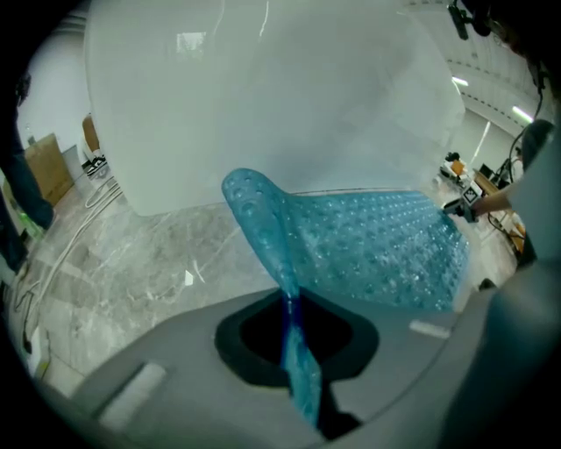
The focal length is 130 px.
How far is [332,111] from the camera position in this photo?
0.207 m

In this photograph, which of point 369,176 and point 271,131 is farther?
point 369,176

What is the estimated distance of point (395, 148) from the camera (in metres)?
0.313

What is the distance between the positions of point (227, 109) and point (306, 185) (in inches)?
9.24

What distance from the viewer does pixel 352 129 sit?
244 millimetres

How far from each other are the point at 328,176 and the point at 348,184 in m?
0.090

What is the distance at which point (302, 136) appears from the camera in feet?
0.759

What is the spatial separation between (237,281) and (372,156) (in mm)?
445

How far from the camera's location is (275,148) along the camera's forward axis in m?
0.236

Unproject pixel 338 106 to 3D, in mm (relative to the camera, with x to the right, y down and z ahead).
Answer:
(106, -232, 201)

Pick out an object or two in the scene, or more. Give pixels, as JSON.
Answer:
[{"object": "cardboard box", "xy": [48, 171]}]

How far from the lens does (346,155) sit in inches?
11.53

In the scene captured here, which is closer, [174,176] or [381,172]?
[174,176]

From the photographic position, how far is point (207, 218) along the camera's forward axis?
0.239 meters

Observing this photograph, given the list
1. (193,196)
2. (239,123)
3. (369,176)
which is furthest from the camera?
(369,176)

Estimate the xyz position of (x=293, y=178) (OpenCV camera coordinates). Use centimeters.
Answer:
(1.8, -10.5, 29.8)

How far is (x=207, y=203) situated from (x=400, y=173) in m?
0.654

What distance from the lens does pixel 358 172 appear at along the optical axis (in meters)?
0.344
